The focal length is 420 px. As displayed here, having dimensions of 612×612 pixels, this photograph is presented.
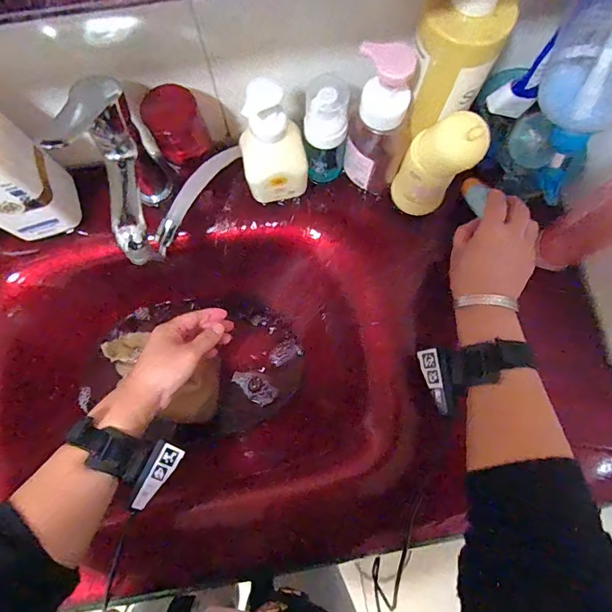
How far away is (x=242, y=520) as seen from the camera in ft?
1.571

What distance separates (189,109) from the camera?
16.36 inches

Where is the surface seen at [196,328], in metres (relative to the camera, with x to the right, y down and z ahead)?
(-0.126, 0.026, 0.484)

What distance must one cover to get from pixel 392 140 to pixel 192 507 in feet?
1.560

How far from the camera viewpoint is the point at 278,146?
42.8 centimetres

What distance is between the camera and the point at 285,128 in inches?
16.43

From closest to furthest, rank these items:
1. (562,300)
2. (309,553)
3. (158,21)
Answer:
1. (158,21)
2. (309,553)
3. (562,300)

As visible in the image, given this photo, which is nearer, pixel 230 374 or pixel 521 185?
pixel 521 185

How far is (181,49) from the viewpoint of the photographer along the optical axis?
15.80 inches

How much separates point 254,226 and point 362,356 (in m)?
0.222

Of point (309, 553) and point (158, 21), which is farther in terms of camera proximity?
point (309, 553)

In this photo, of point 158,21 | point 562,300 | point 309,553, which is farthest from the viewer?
point 562,300

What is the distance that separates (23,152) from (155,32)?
0.600ft

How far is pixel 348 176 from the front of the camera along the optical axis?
52.0 cm

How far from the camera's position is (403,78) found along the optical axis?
1.184 feet

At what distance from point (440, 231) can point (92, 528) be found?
48.9 cm

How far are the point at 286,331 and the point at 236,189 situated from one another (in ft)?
0.671

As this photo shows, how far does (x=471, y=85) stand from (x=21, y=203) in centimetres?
47.1

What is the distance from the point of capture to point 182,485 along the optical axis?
0.506m

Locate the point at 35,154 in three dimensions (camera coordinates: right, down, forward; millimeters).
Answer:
(-293, -164, 456)

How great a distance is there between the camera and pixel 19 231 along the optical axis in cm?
50.2

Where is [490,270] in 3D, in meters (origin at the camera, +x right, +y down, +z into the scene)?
(0.175, -0.034, 0.399)

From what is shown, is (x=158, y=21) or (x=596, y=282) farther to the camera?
(x=596, y=282)
